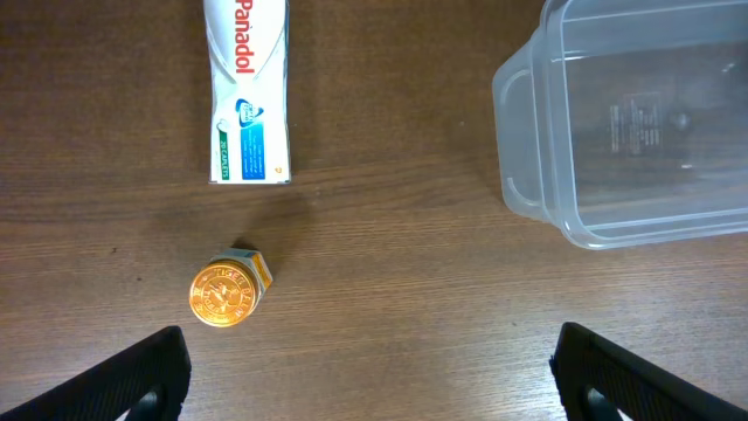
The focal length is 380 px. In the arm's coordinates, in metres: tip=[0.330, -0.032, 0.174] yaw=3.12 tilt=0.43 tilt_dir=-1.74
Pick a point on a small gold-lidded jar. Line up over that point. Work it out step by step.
Small gold-lidded jar: at (231, 282)
Spot straight below the gripper: (356, 248)
Offset right in the picture ≈ -0.074 m
Offset up in the picture ≈ -0.013 m
Picture right, in the arm's axes = (cos(yaw), sin(yaw)) = (cos(3.12), sin(3.12)) = (-1.000, 0.022)
Picture up, in the arm's axes = (-sin(yaw), cos(yaw)) = (-0.022, -1.000)
Move = offset right × picture right + offset up × picture up = -0.074 × (-1.000, 0.022) + (-0.013) × (-0.022, -1.000) = (0.074, 0.011) m
New position = tip + move = (0.330, -0.032) + (0.074, 0.011) = (0.404, -0.021) m
Length of the move = √(0.074² + 0.011²) = 0.075 m
Lined up already (within 0.02 m)? 0.075 ≥ 0.02, so no
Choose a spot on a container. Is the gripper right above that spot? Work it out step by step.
Container: at (622, 87)
Spot straight below the gripper: (356, 248)
Offset right in the picture ≈ 0.202 m
Offset up in the picture ≈ 0.125 m
Picture right, in the arm's axes = (cos(yaw), sin(yaw)) = (cos(3.12), sin(3.12)) = (-1.000, 0.022)
Picture up, in the arm's axes = (-sin(yaw), cos(yaw)) = (-0.022, -1.000)
Move = offset right × picture right + offset up × picture up = 0.202 × (-1.000, 0.022) + 0.125 × (-0.022, -1.000) = (-0.205, -0.121) m
New position = tip + move = (0.330, -0.032) + (-0.205, -0.121) = (0.125, -0.153) m
Length of the move = √((-0.205)² + (-0.121)²) = 0.238 m
Lined up (within 0.02 m)? 0.238 ≥ 0.02, so no
